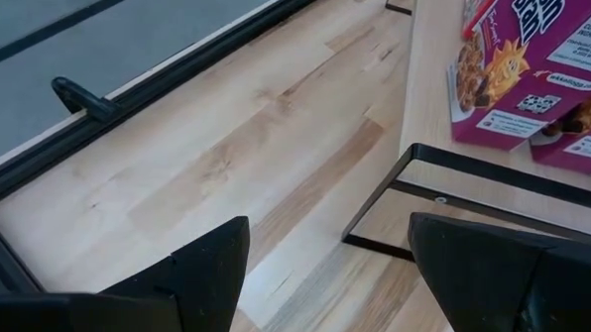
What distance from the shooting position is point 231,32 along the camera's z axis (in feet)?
1.402

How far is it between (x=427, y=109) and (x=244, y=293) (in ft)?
0.739

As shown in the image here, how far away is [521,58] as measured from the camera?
17.2 centimetres

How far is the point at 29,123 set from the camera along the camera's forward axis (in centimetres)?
118.3

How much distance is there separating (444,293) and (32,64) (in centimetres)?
169.6

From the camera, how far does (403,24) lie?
1.688ft

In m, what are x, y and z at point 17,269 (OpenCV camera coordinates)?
(-0.230, 0.085, 0.263)

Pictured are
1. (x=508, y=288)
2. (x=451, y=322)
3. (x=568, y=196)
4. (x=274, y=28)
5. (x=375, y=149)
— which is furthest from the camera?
(x=274, y=28)

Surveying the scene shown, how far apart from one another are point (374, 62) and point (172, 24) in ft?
4.400

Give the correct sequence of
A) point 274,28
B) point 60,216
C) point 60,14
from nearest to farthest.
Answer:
point 60,216 < point 274,28 < point 60,14

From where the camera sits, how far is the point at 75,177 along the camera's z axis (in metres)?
0.321

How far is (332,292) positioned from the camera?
30.8 cm

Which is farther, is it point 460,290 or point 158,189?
point 158,189

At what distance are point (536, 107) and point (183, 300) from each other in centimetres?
21.2

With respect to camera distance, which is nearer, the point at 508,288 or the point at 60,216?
the point at 508,288

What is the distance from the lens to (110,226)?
0.305 meters

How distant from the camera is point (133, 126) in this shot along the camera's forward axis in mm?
357

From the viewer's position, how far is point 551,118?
0.621 feet

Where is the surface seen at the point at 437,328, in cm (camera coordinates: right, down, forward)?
(14.0, 16.0, 30.8)

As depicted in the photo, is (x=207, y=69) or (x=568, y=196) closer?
(x=568, y=196)

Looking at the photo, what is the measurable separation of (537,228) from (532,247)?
0.196 m

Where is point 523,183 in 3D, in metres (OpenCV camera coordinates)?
(0.131, 0.010, 0.182)

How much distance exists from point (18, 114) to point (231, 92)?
4.072 feet
